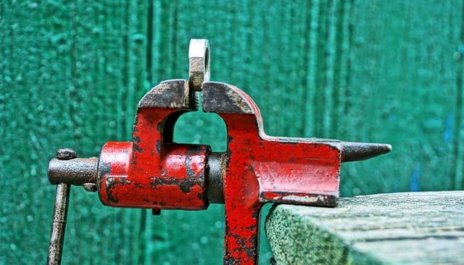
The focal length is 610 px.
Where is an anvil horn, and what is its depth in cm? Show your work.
Location: (362, 150)
Endpoints: (341, 152), (391, 148)
Apparent size = sqrt((391 - 341)**2 + (152 - 148)**2) = 50 px
True size ~ 2.5 cm
Depth = focal length * true size / apparent size = 610 * 2.5 / 50 = 30.5 cm
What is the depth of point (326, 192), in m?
0.290
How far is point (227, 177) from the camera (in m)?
0.300
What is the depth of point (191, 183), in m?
0.306
